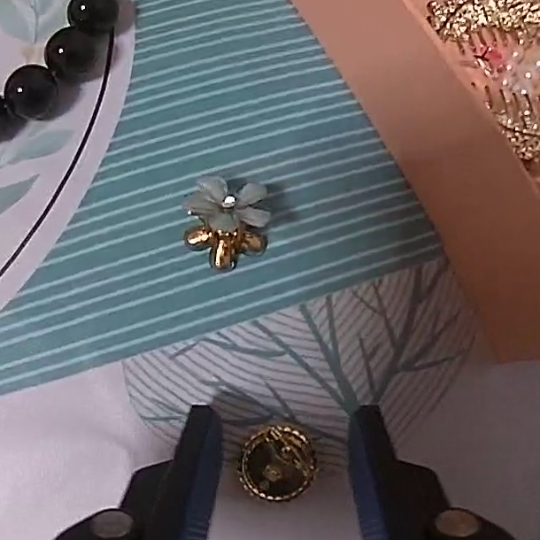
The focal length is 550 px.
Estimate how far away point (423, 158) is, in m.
0.133
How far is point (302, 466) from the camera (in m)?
0.128
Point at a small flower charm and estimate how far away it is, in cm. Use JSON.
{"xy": [229, 221], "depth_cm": 13.6}
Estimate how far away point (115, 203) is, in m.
0.138
